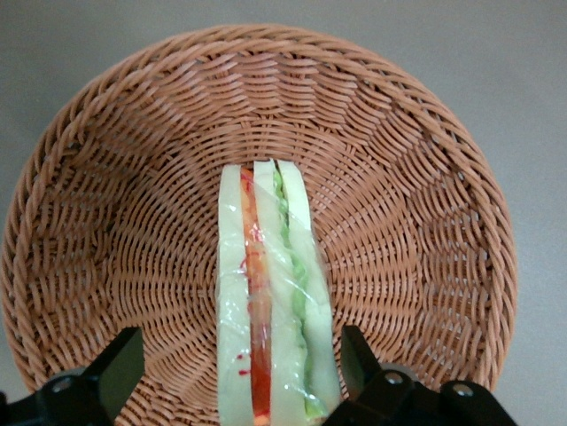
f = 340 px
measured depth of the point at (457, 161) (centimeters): 18
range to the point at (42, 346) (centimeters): 20
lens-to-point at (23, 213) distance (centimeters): 19
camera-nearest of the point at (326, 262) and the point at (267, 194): point at (267, 194)
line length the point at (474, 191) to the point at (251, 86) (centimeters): 14
